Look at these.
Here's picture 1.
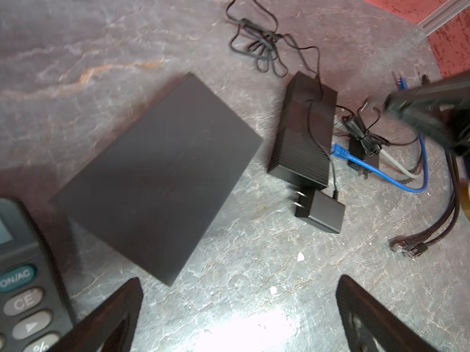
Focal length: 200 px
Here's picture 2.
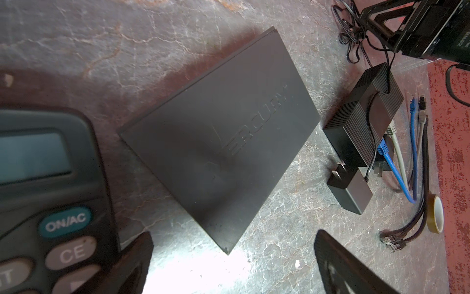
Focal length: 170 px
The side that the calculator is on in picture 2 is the left.
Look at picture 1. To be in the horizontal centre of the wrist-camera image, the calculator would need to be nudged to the right.
